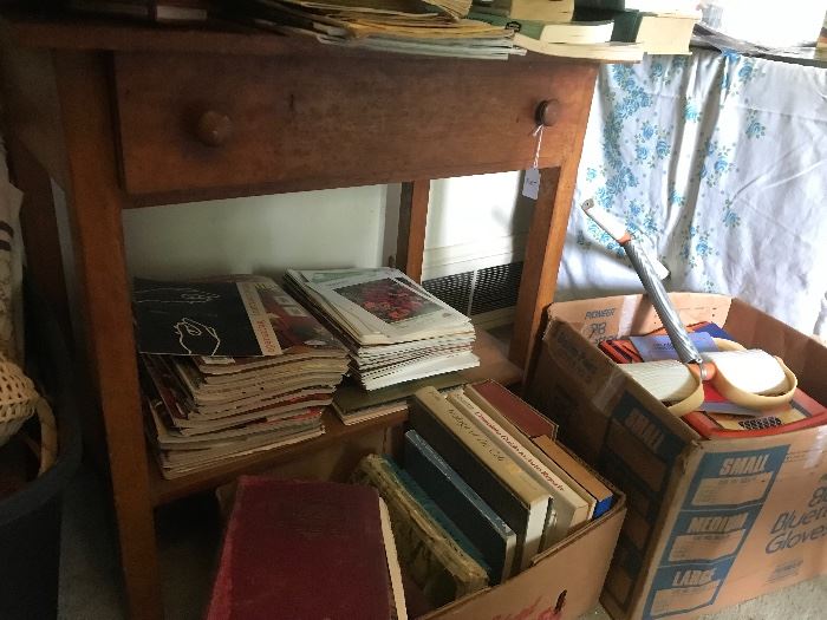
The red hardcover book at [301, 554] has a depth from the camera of 1.2 m.
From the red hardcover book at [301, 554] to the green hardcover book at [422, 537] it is 0.2 m.
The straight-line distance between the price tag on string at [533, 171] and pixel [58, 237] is 0.7 m.
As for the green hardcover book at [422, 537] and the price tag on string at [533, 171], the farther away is the price tag on string.
